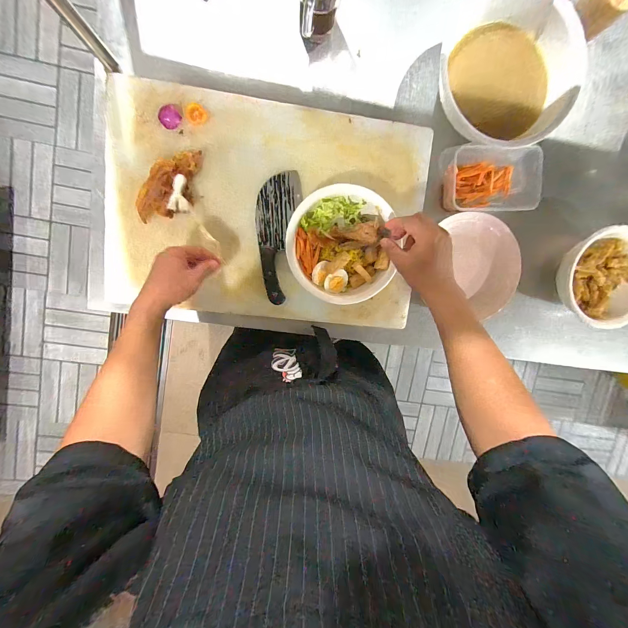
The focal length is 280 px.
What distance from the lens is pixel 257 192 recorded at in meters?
0.537

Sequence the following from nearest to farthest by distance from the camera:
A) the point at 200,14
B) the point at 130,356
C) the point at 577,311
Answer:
the point at 130,356 → the point at 200,14 → the point at 577,311

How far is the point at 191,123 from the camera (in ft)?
1.650

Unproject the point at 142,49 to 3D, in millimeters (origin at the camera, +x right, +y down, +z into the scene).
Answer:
(-311, -480, 516)

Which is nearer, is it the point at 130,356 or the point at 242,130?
the point at 130,356

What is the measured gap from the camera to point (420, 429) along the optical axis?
71.3 cm

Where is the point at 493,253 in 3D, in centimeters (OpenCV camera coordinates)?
(37.7, -12.8, 59.8)

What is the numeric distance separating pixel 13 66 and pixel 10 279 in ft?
2.638

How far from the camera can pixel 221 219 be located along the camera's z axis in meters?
0.536

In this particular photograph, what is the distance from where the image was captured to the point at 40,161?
3.858 feet

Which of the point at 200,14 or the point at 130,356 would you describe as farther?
the point at 200,14

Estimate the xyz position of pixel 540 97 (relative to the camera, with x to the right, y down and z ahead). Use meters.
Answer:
(0.435, -0.415, 0.547)

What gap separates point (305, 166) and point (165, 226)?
0.285 m

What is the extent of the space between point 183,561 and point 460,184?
0.703 metres

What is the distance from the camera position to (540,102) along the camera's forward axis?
1.804 ft

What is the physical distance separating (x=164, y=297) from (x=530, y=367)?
1803 millimetres

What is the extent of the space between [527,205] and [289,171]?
46.7 centimetres

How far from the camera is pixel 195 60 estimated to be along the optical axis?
1.730 feet

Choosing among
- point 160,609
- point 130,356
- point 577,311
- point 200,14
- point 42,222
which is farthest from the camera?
point 42,222

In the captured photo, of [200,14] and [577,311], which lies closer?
[200,14]

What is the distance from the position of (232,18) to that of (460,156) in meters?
0.504

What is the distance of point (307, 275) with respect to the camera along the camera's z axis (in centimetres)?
52.8

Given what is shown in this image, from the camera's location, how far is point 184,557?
185mm
